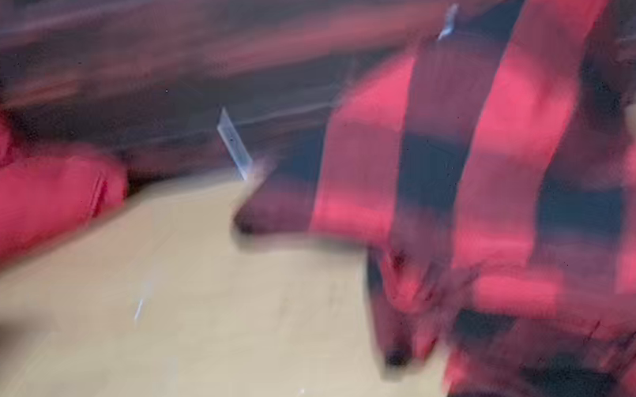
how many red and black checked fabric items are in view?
just one
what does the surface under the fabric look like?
plain tan or beige surface
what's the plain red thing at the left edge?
It looks like a piece of plain red fabric, only partly in view.
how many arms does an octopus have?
eight
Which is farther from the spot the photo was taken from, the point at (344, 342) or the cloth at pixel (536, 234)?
the point at (344, 342)
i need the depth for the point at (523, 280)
roughly 20 centimeters
